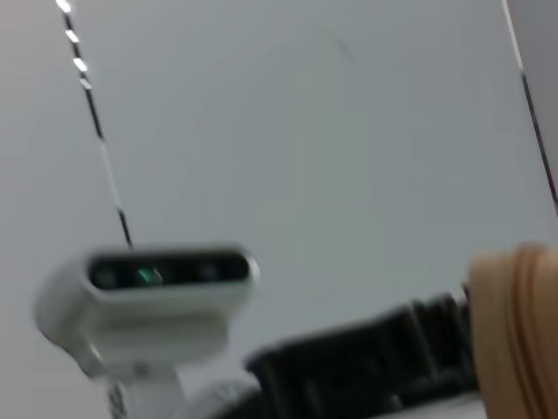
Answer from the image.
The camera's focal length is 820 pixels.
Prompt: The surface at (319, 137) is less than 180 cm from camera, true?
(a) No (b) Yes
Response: b

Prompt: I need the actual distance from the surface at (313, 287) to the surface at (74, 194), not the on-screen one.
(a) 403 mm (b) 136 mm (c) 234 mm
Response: c

